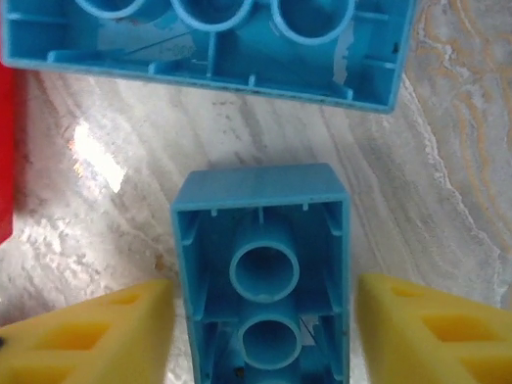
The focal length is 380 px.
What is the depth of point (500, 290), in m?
0.10
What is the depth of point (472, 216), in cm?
9.3
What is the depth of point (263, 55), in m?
0.08
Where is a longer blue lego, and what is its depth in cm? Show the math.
Position in the image: (262, 231)
Edges: (180, 274), (348, 274)
Apparent span = 348 - 180 = 168 px
Actual span ≈ 3.1 cm
Depth = focal length · actual span / apparent span = 380 · 3.1 / 168 = 7.0 cm
